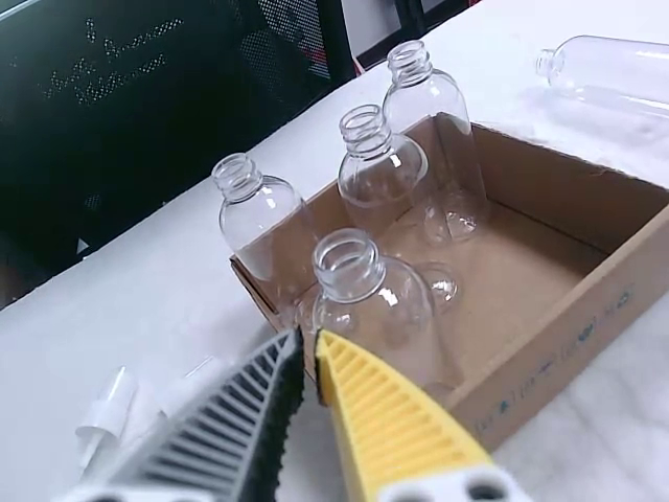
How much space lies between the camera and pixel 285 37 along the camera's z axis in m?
0.62

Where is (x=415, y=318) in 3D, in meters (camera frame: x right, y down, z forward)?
(0.028, 0.022, 0.165)

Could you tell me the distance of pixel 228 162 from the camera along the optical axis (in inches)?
9.18

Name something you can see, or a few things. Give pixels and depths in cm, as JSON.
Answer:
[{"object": "corner bottle", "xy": [362, 282], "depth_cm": 15.0}, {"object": "dark chair", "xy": [157, 93], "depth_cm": 54.5}]

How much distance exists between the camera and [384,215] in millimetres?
234

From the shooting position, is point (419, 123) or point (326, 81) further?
point (326, 81)

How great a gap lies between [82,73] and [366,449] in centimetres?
53.1

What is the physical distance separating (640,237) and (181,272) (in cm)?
32.2

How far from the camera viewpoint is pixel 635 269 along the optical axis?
19.0 centimetres

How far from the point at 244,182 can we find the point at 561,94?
26.7cm

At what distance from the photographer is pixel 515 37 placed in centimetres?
44.6

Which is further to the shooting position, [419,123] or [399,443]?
[419,123]

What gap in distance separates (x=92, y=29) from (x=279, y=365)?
49.0cm

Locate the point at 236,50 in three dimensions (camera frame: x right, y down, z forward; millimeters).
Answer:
(-121, -249, 578)

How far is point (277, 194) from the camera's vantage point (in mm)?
238

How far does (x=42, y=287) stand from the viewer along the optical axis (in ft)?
1.57

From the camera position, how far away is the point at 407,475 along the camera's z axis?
8.5 centimetres

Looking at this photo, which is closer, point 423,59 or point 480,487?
point 480,487
